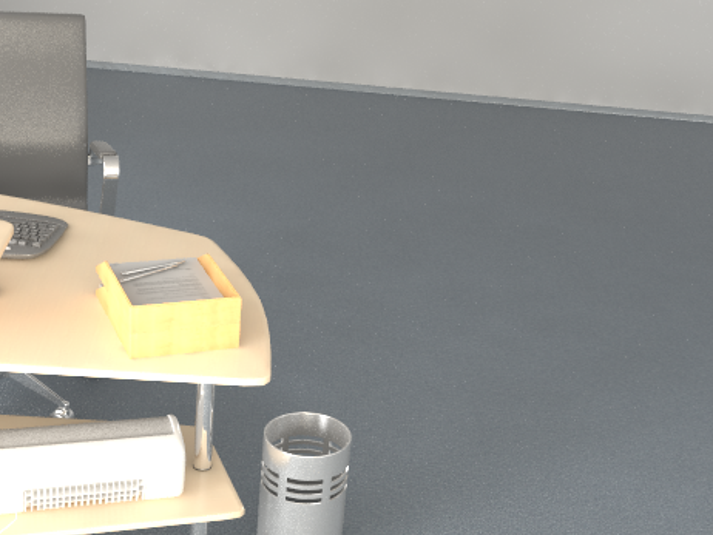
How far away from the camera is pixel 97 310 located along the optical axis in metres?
2.95

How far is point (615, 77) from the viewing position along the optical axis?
7.22 meters

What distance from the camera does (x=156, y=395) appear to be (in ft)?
13.5

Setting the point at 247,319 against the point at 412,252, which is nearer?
the point at 247,319

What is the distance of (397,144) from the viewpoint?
255 inches

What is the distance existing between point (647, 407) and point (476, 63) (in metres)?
3.28

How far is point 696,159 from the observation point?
21.9ft

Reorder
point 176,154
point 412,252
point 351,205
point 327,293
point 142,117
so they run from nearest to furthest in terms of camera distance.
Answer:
1. point 327,293
2. point 412,252
3. point 351,205
4. point 176,154
5. point 142,117

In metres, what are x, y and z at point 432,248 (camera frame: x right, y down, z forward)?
(0.30, -0.07, 5.33)

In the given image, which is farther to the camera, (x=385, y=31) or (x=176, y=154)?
(x=385, y=31)

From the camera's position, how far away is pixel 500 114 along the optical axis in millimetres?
7062

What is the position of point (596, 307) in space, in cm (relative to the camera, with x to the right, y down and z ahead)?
(88, 15, 496)

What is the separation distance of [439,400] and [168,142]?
2444 millimetres

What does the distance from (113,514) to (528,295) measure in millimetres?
2320

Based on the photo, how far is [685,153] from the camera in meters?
6.76

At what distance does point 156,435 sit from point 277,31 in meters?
4.33

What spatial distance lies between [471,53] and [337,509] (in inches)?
169

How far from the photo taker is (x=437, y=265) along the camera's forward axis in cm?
518

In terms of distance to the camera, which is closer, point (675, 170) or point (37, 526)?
point (37, 526)

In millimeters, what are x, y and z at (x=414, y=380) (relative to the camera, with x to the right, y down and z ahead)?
(184, 357, 4333)

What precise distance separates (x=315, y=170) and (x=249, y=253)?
1.00 meters

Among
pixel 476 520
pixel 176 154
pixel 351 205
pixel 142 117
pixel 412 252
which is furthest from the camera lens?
pixel 142 117

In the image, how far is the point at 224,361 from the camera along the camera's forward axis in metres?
2.79
